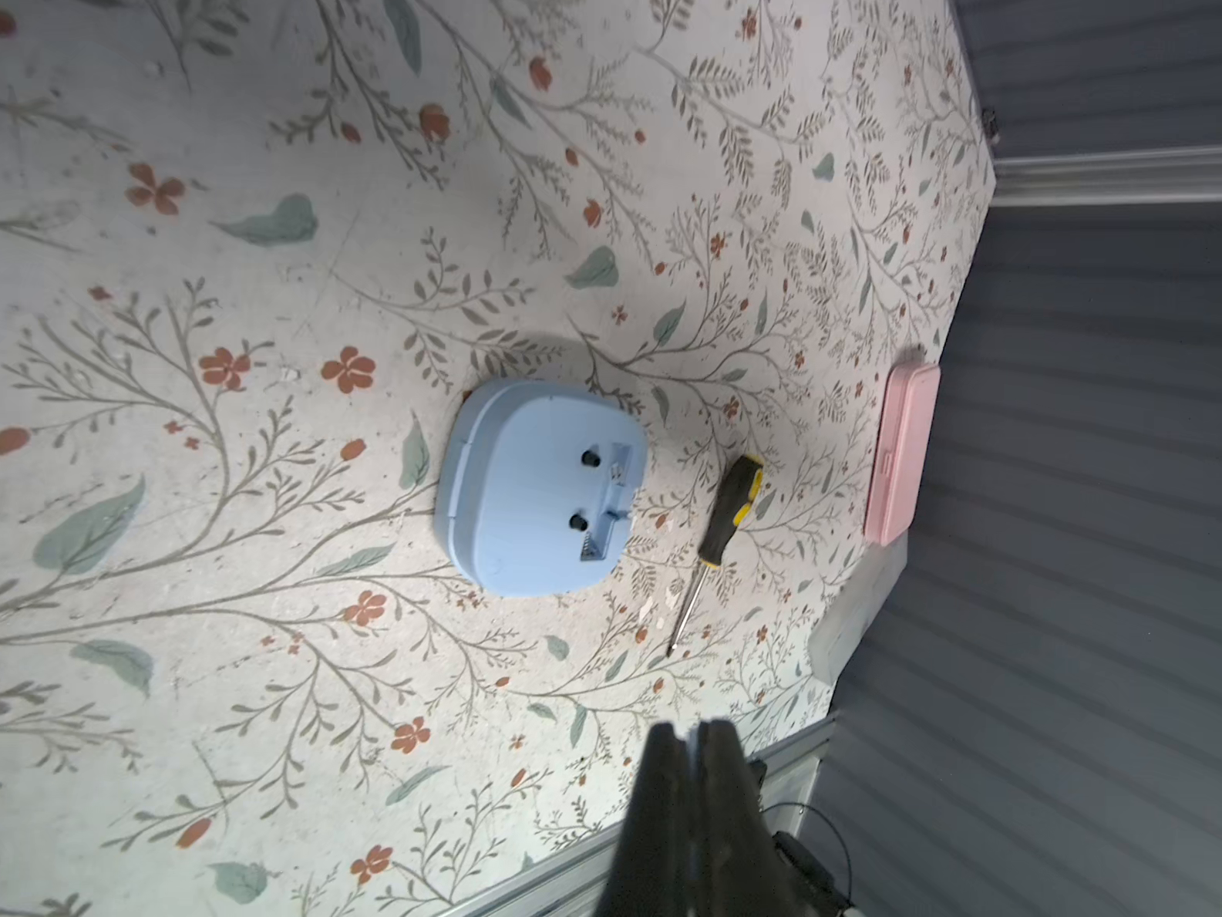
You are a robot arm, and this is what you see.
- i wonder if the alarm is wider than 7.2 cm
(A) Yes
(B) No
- (A)
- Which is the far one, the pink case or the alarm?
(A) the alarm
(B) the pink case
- (B)
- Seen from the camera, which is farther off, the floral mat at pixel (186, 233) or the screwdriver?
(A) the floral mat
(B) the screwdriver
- (B)
